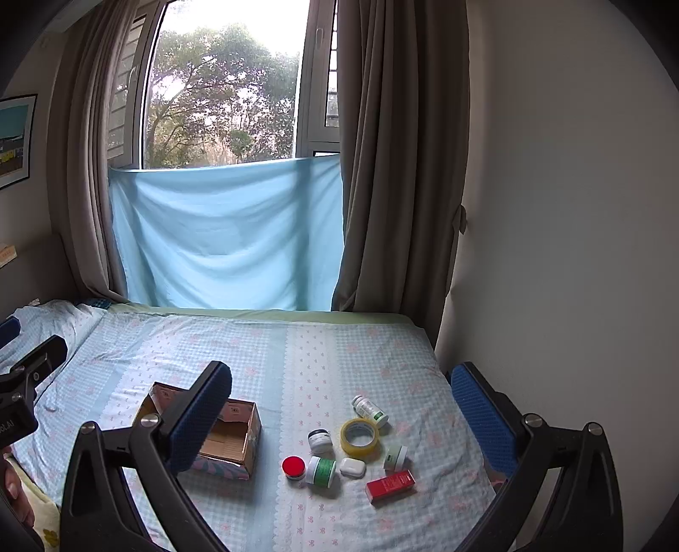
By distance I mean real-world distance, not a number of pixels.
Distance (the spot at (352,283), the spot at (469,290)): 48 cm
nearer item, the spot at (166,293) vs the spot at (523,180): The spot at (523,180)
distance from camera to the spot at (469,290): 91 cm
depth at the spot at (352,283): 109 cm
the spot at (129,293) depth: 123 cm
